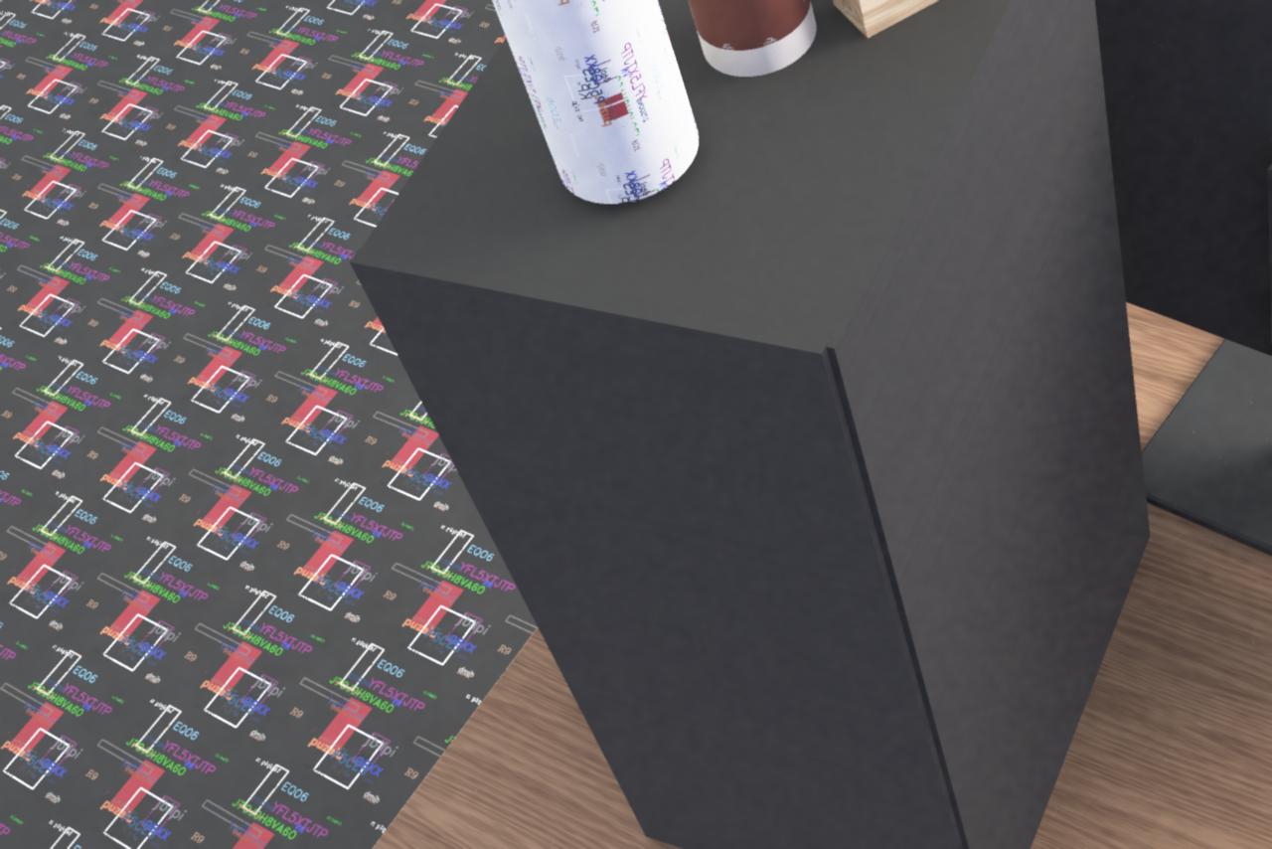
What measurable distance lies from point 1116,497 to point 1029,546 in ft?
0.549

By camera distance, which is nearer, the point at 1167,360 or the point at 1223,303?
the point at 1223,303

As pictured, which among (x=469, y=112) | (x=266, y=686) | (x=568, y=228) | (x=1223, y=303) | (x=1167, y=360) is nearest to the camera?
(x=568, y=228)

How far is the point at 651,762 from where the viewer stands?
3.828ft

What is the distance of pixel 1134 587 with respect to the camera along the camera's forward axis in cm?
129.0

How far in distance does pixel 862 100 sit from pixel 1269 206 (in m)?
0.368

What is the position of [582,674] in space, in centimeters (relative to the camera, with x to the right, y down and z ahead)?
(-2.9, 13.6, 111.2)

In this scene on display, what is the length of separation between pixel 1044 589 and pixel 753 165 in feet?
1.211

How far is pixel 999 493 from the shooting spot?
39.47 inches

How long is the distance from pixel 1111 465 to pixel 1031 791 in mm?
194

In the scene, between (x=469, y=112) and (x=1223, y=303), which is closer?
(x=469, y=112)

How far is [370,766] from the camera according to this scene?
6.946 feet

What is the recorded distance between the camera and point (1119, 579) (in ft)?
4.134

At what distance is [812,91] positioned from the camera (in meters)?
0.872

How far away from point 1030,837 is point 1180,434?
0.307m

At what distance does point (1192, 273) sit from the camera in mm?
1258

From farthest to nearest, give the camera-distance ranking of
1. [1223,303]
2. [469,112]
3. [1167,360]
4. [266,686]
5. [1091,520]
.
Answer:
[266,686]
[1167,360]
[1223,303]
[1091,520]
[469,112]

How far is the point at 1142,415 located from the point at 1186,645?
185mm

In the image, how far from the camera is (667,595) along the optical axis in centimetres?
99.3

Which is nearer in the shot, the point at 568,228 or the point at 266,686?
the point at 568,228

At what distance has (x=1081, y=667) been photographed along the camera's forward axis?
1.219 metres

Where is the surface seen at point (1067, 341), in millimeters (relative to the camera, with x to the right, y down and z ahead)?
(223, -43, 1057)

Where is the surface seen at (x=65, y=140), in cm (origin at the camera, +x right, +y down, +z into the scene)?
(-82.2, -40.8, 293.9)
